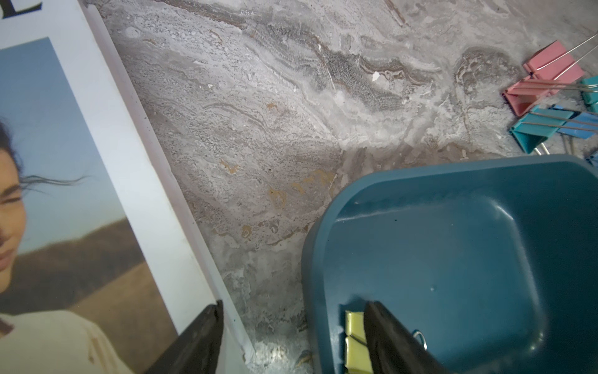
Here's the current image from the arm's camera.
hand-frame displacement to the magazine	left: 3.3 in; up: 0.4 in; forward: 0.2 in
